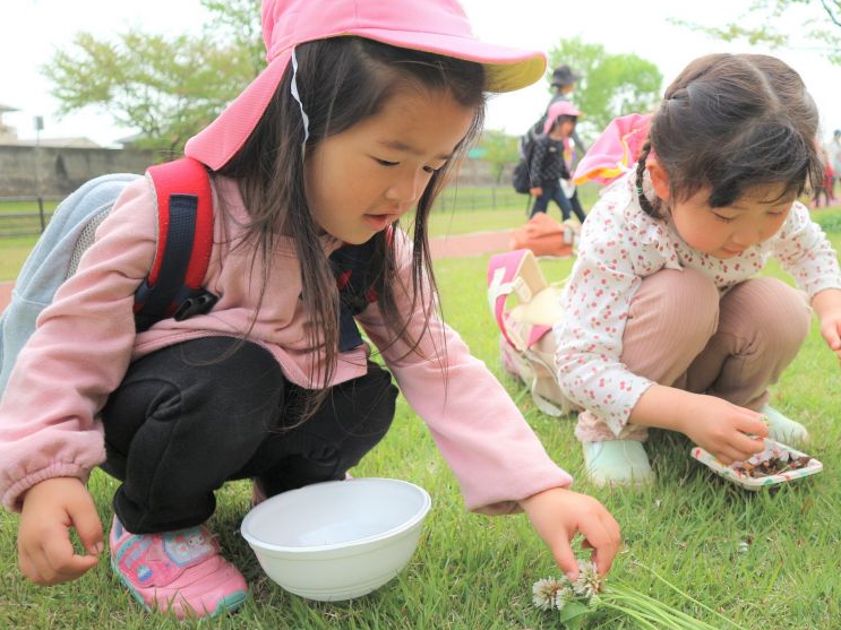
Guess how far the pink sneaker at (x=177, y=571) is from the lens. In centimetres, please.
Approx. 89 cm.
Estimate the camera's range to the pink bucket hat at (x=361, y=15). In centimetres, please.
Approx. 83 cm.
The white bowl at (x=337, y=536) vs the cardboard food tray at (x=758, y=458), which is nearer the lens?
The white bowl.
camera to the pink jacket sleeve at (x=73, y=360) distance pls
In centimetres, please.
Approx. 82 cm.
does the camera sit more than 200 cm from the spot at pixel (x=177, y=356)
No.
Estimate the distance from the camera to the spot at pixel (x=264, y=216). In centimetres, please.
Approx. 87 cm.
